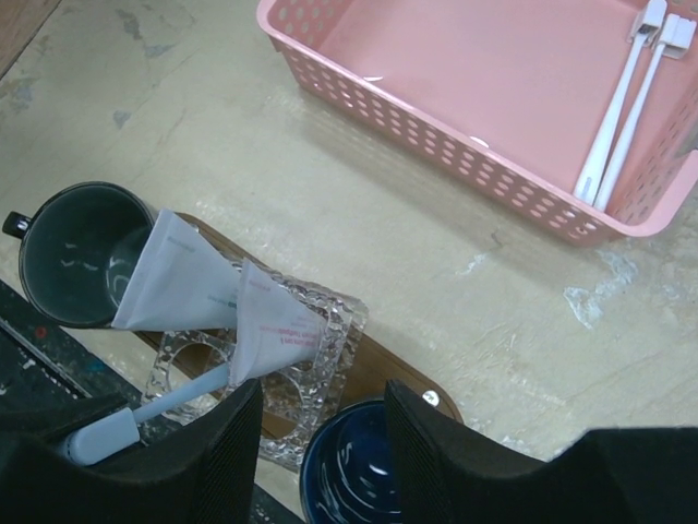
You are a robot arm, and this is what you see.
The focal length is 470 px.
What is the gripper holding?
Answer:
The gripper doesn't appear to be holding anything, though a dark blue cup is visible between its fingers.
Tell me the distance from the camera to point [530, 93].
Answer:
0.380 m.
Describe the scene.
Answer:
A worn, pale surface holds a pink perforated basket with two white-handled brushes inside. Nearby are a dark mug, a dark blue cup and a clear textured holder with two white tubes and another brush, with a brown board beneath part of the group. Black gripper fingers reach in from the bottom edge.
Which is closer: point [299, 62], point [449, 499]?
Answer:
Point [449, 499].
Compared with point [173, 289], is the pink lattice plastic basket at [429, 122] farther from the camera?
Answer:
Yes.
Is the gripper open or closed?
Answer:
The gripper is open, with a clear gap between its fingers.
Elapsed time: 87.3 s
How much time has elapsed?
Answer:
The elapsed time is 87.3 s.
Work out how far point [173, 289] is from the pink lattice plastic basket at [429, 122].
Answer:
0.189 m.
